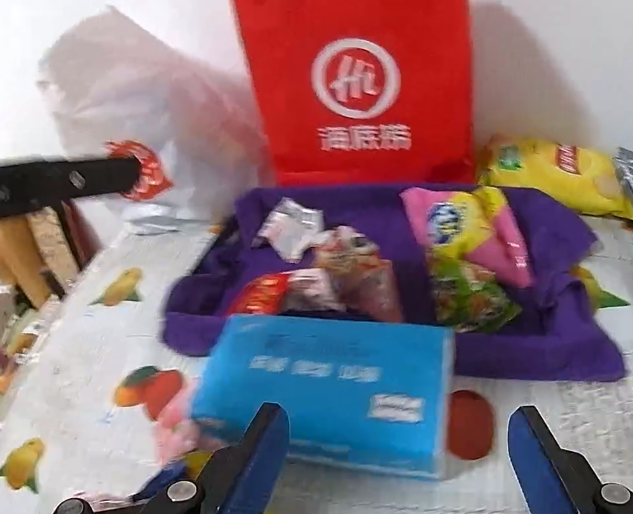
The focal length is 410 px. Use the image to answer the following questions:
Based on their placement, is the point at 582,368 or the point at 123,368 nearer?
the point at 582,368

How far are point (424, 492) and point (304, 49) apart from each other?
388mm

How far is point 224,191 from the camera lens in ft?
1.58

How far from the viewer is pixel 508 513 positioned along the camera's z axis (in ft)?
0.59

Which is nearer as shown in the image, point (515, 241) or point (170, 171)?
point (515, 241)

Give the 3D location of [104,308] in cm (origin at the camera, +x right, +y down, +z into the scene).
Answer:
(-25.6, 5.2, 43.8)

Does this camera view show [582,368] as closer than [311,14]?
Yes

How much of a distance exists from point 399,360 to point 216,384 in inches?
4.46

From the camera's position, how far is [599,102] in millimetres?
394

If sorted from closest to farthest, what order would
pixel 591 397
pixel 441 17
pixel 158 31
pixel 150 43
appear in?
pixel 591 397
pixel 441 17
pixel 150 43
pixel 158 31

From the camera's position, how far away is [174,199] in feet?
1.59

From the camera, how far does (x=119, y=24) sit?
1.219 ft

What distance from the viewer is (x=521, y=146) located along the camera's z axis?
412mm

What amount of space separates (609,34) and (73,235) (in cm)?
101.8

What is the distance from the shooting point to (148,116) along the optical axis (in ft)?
1.33

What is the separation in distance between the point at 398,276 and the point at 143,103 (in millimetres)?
329

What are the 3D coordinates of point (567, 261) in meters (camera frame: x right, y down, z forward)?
(0.202, 0.000, 0.287)

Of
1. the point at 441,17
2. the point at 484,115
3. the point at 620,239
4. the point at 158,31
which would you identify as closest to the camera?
the point at 441,17

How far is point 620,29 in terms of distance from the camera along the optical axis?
33.0 centimetres

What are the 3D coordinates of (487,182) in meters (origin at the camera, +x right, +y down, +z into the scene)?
(0.178, -0.083, 0.401)

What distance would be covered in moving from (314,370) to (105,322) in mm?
307

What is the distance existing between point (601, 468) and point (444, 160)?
0.31 metres

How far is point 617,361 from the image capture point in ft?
0.75
